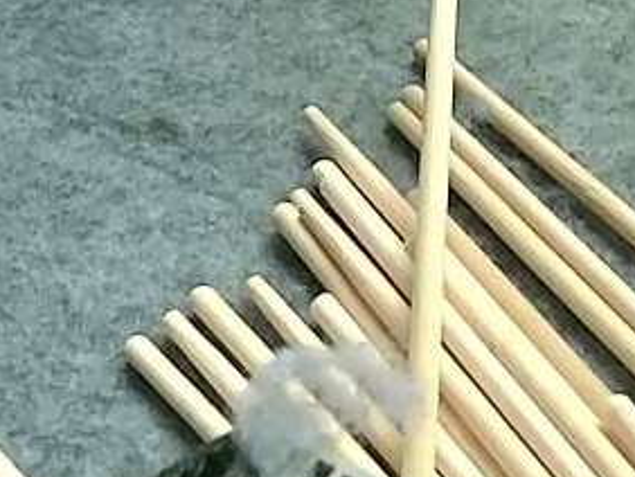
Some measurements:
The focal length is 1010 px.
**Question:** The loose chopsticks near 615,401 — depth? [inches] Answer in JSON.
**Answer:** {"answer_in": 7.3}

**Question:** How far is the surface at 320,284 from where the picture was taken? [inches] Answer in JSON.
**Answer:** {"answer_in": 8.1}

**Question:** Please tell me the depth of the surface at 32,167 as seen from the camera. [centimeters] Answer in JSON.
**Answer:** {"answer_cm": 22.0}

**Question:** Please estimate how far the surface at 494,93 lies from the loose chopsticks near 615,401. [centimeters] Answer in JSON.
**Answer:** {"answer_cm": 8.1}

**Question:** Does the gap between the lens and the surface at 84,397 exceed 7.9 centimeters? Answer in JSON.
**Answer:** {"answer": true}

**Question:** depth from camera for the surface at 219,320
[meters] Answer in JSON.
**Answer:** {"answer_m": 0.195}

